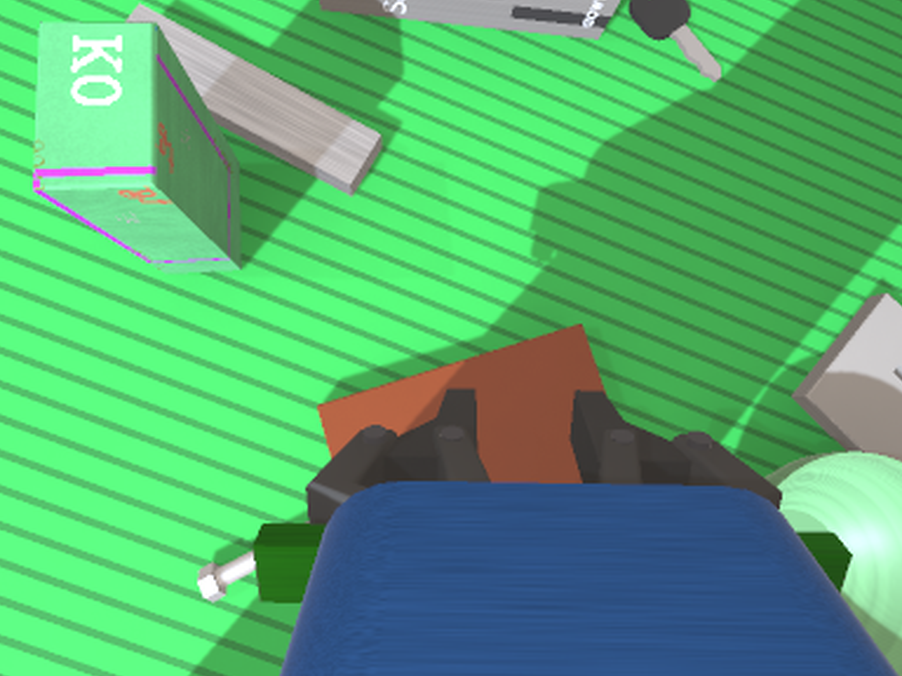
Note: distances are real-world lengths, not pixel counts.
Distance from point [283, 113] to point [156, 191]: 3.3 inches
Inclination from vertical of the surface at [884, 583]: 46°
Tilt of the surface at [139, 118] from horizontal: 2°
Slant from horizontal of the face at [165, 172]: 89°
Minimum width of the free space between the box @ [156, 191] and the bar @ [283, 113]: 0.3 inches
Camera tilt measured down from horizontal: 81°
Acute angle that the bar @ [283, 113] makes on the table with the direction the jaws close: 26°
